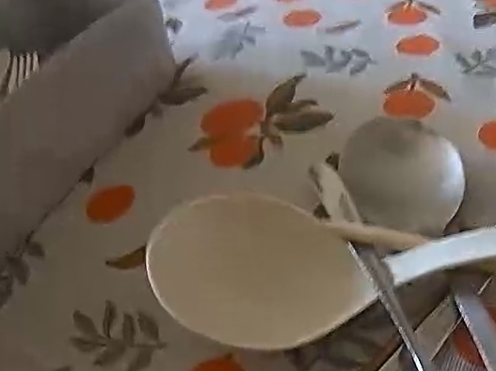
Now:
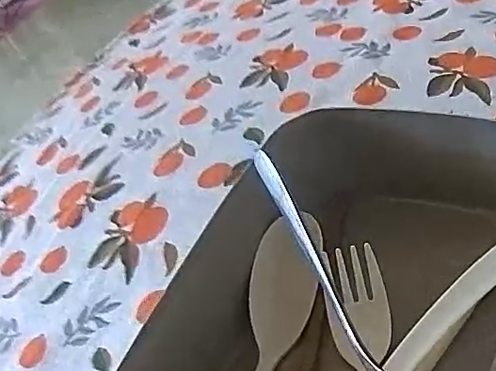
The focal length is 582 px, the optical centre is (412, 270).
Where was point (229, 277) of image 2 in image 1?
out of view
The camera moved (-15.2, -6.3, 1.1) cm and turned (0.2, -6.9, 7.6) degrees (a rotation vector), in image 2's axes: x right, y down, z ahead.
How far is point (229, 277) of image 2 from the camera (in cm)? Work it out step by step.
In image 1: out of view, so can't triangulate
Estimated depth ~ 23.1 cm
